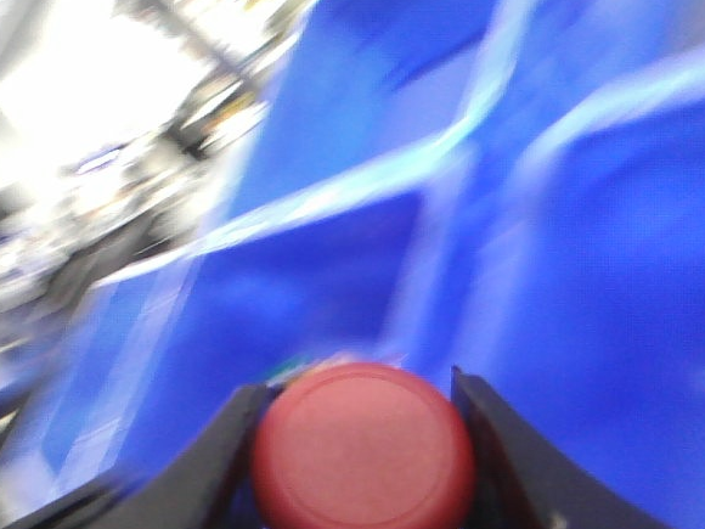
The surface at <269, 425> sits 3.9 inches from the camera.
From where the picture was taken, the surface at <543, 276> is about 10.1 inches away.
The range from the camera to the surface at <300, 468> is 3.6 inches.
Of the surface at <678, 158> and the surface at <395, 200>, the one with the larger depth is the surface at <395, 200>.
